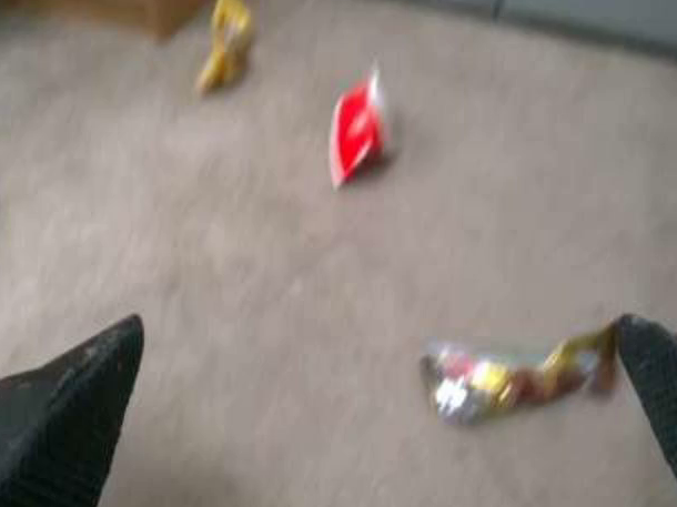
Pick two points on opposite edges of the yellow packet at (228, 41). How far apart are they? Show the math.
Actual size ≈ 6.7 cm
Opposite edges: (211, 37), (250, 46)
Size in pixels = √((250 − 211)² + (46 − 37)²) = 40 px
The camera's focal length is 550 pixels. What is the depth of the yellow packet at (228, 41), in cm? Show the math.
Distance = focal length × actual size ÷ size in pixels = 550 × 6.7 ÷ 40 = 92.1 cm
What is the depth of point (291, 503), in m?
0.473
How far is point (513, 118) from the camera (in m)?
0.842
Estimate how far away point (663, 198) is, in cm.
72.5
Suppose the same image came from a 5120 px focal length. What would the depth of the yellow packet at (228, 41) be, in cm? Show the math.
Distance = focal length × actual size ÷ size in pixels = 5120 × 6.7 ÷ 40 = 857.6 cm
